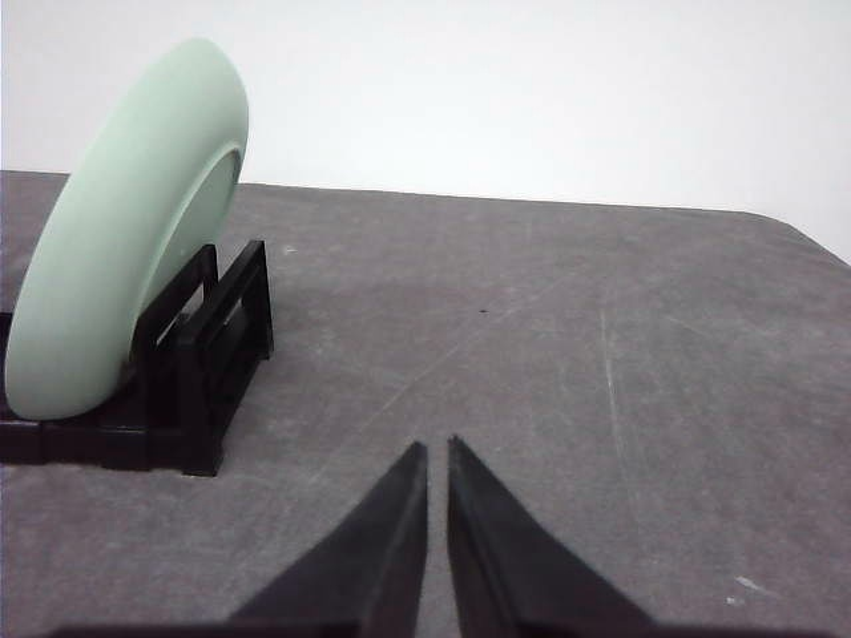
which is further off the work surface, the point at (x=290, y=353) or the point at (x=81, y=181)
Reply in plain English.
It's the point at (x=81, y=181).
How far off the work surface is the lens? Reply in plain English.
It's 0.219 m up.
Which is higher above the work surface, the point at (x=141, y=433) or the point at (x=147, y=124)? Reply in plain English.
It's the point at (x=147, y=124).
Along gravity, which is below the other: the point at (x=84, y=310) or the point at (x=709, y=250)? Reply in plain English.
It's the point at (x=709, y=250).
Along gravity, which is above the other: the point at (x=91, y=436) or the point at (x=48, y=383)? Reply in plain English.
The point at (x=48, y=383) is higher.
